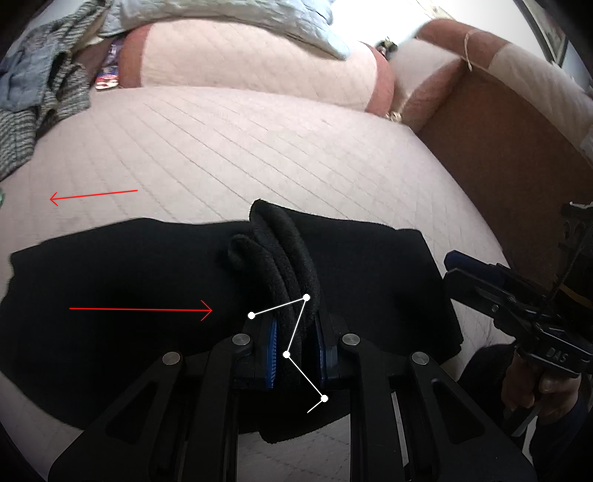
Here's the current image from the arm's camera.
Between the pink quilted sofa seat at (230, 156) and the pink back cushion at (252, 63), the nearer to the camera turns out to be the pink quilted sofa seat.
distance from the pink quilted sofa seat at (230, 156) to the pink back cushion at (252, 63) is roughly 35 centimetres
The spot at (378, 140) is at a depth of 41 centimetres.
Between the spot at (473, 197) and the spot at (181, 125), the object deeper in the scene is the spot at (473, 197).
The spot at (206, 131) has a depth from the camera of 27 centimetres.
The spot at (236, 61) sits 38 centimetres from the camera.
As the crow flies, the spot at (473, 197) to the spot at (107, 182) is 73 centimetres.
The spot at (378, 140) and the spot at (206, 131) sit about 33 centimetres from each other.
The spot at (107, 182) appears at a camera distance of 17 centimetres.
